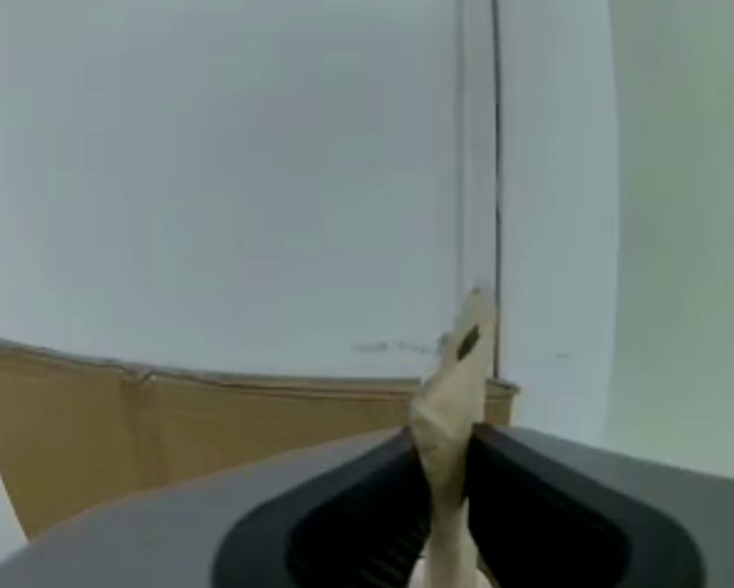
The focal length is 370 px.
- the surface at (571, 303) camera range: 259 mm
- more distant: the surface at (390, 184) or the surface at (645, 388): The surface at (645, 388)
- the surface at (712, 415) depth: 431 mm
- Euclidean distance the surface at (571, 303) to the surface at (271, 296): 246 mm
- spatial distance the surface at (712, 415) to the surface at (308, 291): 631 mm
- distance the surface at (137, 187) to the surface at (390, 184): 238 mm
- the surface at (308, 291) z distance from camera: 319 mm
- the surface at (271, 296) observed depth: 324 mm
